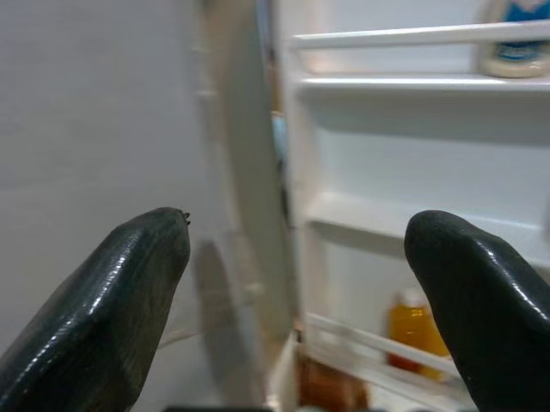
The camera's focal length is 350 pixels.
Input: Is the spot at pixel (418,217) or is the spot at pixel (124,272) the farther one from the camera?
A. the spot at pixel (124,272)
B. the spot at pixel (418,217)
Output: B. the spot at pixel (418,217)
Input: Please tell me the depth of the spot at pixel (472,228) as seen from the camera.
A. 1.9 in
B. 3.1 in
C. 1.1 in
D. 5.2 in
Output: B. 3.1 in
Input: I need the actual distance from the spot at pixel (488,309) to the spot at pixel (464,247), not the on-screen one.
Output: 0.5 in.
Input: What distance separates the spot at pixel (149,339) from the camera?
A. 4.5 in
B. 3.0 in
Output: B. 3.0 in
